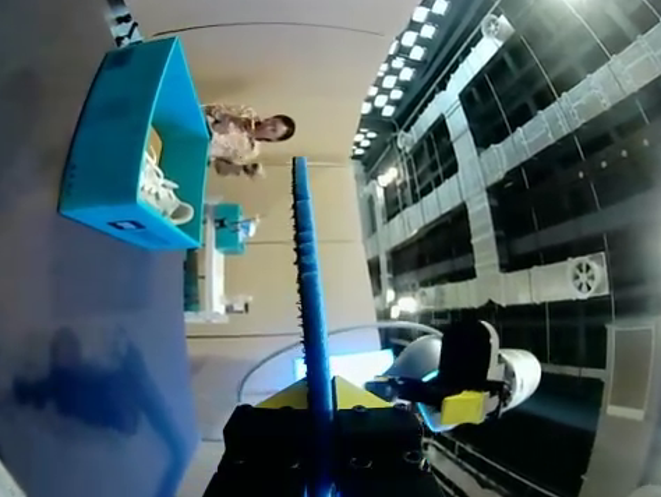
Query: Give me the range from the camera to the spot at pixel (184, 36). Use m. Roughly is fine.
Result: 1.4 m
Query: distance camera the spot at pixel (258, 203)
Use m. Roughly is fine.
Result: 2.5 m
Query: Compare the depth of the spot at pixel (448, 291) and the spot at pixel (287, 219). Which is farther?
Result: The spot at pixel (448, 291)
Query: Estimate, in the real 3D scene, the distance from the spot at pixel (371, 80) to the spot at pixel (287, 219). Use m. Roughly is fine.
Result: 1.4 m
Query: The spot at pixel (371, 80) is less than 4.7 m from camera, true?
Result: Yes
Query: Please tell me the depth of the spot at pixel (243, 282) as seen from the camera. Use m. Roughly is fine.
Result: 2.3 m
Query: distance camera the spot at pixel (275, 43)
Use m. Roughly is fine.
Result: 1.6 m
